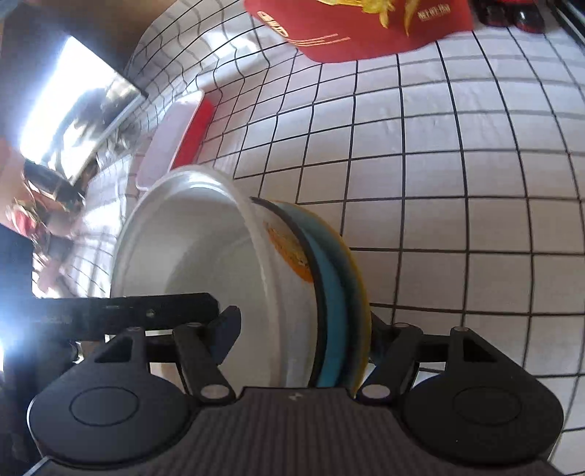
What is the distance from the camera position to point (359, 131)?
226mm

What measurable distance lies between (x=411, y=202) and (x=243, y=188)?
0.178m

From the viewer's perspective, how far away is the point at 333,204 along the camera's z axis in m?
0.221

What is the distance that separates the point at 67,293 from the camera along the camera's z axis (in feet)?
2.211

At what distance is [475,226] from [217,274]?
6.68 inches

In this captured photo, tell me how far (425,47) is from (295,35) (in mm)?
145

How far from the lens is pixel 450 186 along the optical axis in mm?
170

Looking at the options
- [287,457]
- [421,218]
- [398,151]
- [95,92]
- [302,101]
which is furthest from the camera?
[95,92]

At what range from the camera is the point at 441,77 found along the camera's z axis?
192mm

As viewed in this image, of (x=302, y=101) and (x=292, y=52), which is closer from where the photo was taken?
(x=302, y=101)

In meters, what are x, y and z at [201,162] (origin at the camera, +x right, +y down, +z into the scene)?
(-0.135, -0.117, 0.357)

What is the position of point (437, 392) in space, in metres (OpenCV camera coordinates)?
(0.033, 0.034, 0.051)

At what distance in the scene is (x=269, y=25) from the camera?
25.0 cm

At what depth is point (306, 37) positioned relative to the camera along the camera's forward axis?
238mm

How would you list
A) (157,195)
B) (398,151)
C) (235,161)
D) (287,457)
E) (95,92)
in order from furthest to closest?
(95,92)
(235,161)
(398,151)
(157,195)
(287,457)

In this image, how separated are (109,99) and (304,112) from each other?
41.6cm

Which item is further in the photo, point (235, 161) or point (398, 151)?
point (235, 161)

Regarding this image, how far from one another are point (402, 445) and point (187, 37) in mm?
536

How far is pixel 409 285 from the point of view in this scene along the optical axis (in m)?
0.170

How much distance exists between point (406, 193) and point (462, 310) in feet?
0.305

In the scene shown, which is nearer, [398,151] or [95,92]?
[398,151]

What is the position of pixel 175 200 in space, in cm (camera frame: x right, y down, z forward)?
(-6.1, -2.3, 12.6)

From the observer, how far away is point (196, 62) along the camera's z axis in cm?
38.5
